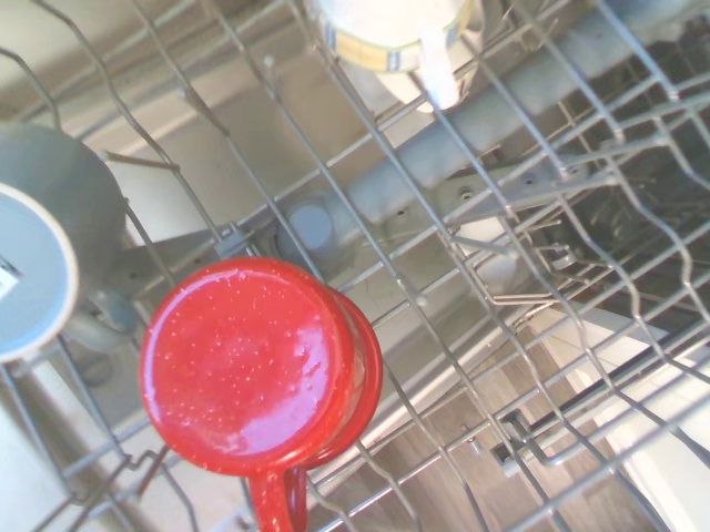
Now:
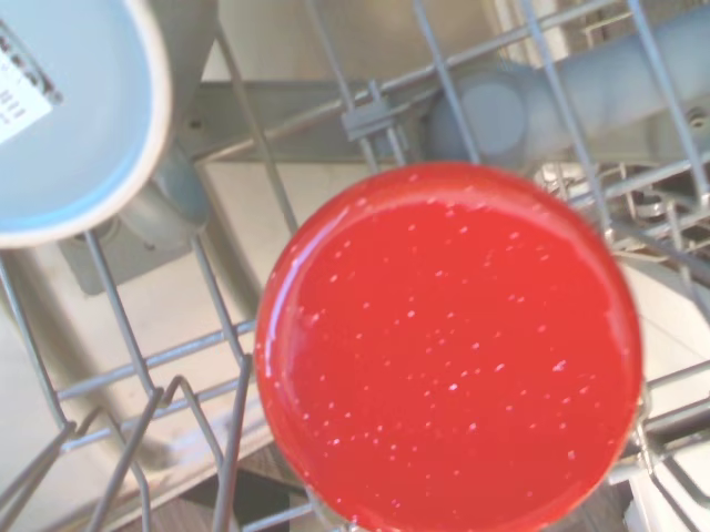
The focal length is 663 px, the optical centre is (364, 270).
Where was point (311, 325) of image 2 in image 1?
[165, 362]
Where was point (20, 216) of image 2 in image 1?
[10, 342]
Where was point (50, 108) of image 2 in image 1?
[17, 281]
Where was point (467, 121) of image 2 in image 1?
[295, 232]
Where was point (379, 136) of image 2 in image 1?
[242, 254]
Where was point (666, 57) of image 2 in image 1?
[408, 165]
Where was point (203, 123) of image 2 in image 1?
[138, 274]
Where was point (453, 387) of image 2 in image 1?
[247, 379]
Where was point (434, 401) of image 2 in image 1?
[238, 389]
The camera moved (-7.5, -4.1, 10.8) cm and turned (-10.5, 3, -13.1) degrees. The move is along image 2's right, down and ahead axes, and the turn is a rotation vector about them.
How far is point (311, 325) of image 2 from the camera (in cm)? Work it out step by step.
In image 1: (165, 362)
Lens distortion: small
Without the rotation = (165, 362) rotated by (10.5, -3, 13.1) degrees = (125, 189)
Disparity in x = 125 - 311 = -186 px
Pixels from centre = 125 - 364 = -239 px
Depth = (focal length * move right - pixels from centre * move ahead) / disparity = (663 * (-7.5) - (-239) * 10.8) / (-186) = (-4972.5 - (-2581.2)) / (-186) = -2391.3 / (-186) = 12.9 cm
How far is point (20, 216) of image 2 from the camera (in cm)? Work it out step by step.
In image 1: (10, 342)
Lens distortion: small
Without the rotation = (10, 342) rotated by (10.5, -3, 13.1) degrees = (-32, 132)
Disparity in y = 132 - 216 = -84 px
Pixels from centre = 132 - 270 = -138 px
Depth = (focal length * move down - pixels from centre * move ahead) / disparity = (663 * (-4.1) - (-138) * 10.8) / (-84) = (-2718.3 - (-1490.4)) / (-84) = -1227.9 / (-84) = 14.6 cm
